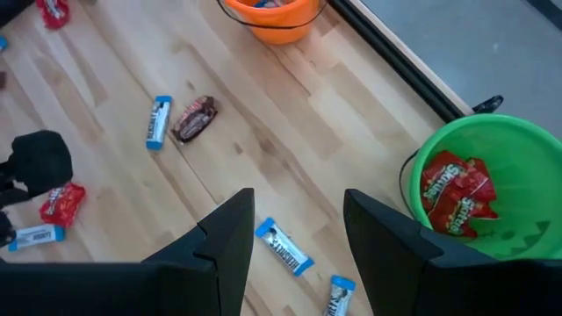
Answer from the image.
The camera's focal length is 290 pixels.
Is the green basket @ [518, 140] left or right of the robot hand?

right

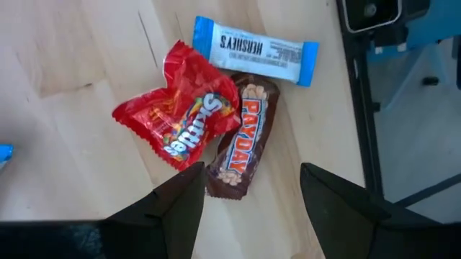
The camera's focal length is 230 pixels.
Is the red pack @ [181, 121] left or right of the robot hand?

left

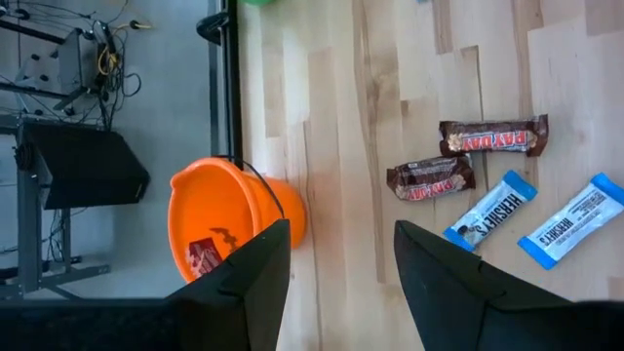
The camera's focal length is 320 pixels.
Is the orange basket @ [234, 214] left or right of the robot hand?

left

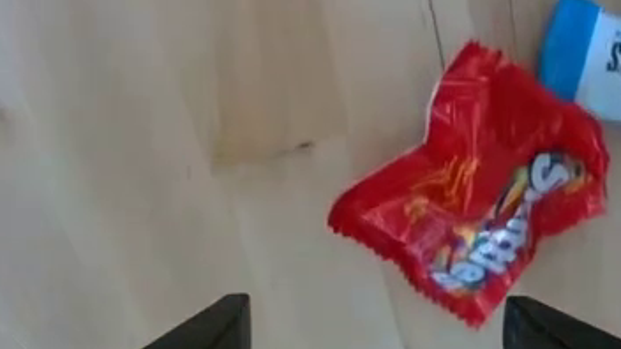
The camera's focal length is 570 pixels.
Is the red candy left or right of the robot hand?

right

